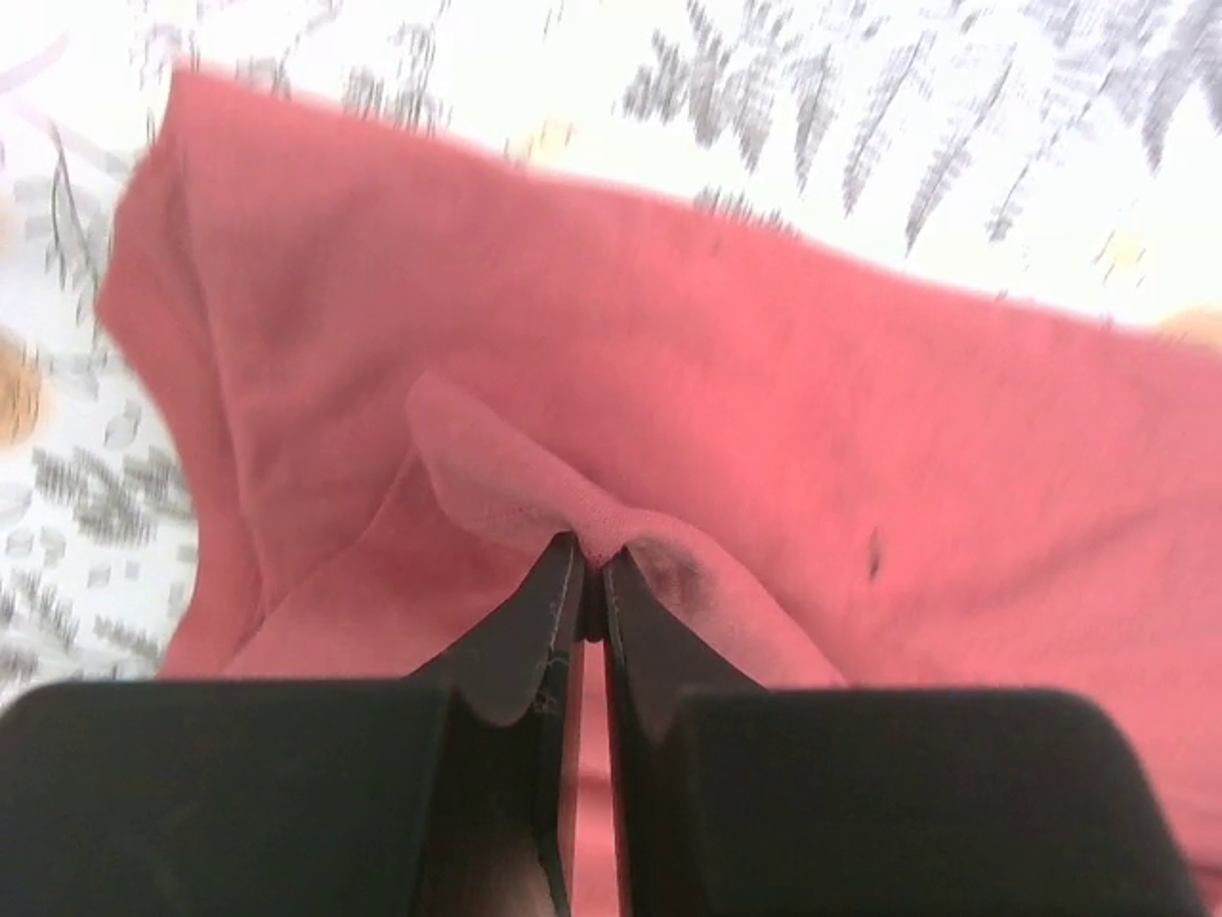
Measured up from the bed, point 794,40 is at 0 centimeters.
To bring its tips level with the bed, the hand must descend 5 centimeters.
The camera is 19 centimeters above the bed.
